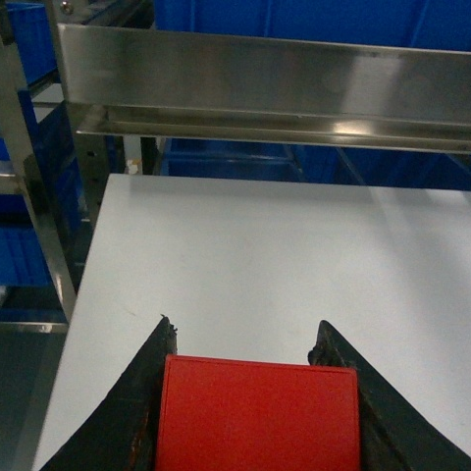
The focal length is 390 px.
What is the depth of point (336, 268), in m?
0.425
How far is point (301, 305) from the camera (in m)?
0.389
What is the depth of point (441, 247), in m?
0.458
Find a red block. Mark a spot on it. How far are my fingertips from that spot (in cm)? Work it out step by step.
Where the fingertips would meet: at (243, 332), depth ≈ 10.1 cm
Red block: at (233, 416), depth ≈ 6.5 cm
Forward = object depth − fingertip depth = 6.5 − 10.1 = -3.6 cm
Right of the fingertips ≈ -0.5 cm
Down from the fingertips ≈ 0.6 cm
Straight-line distance = √(forward² + right² + down²) = √((-3.6)² + (-0.5)² + 0.6²) = 3.7 cm
